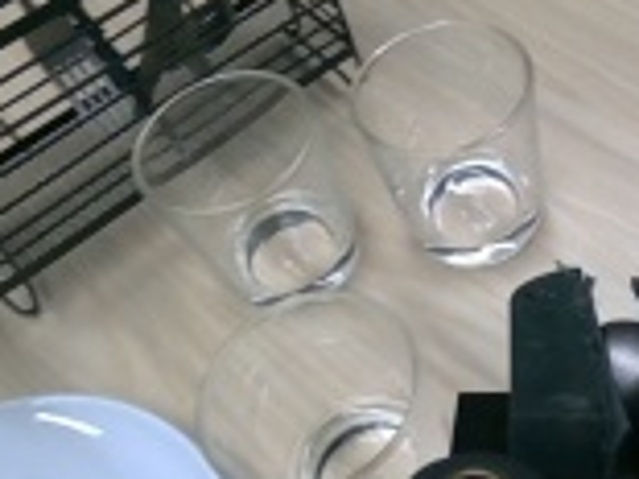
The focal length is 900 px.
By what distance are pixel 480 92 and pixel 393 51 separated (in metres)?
0.043

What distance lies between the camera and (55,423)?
0.397m

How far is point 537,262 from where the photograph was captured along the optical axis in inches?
15.44

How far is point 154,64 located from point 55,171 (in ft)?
0.279

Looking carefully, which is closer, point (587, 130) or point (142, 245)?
point (587, 130)

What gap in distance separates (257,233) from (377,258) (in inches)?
2.99

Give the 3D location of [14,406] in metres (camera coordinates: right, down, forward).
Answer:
(-0.121, 0.069, 0.403)

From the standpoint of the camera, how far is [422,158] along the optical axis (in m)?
0.338

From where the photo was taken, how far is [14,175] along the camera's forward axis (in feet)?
1.715

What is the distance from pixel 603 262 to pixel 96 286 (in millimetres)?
241

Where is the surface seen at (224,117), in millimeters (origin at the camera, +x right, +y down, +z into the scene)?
(-37, -52, 407)

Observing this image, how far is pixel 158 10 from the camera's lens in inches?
17.76

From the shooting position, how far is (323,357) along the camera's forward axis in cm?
35.0

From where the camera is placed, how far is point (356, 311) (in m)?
0.311

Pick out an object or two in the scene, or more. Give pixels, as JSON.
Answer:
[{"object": "metal handle", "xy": [620, 353]}]

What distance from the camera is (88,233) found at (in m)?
0.442

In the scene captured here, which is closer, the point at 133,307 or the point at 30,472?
the point at 30,472

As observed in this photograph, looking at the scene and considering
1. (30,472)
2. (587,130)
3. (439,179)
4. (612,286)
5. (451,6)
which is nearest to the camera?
(439,179)
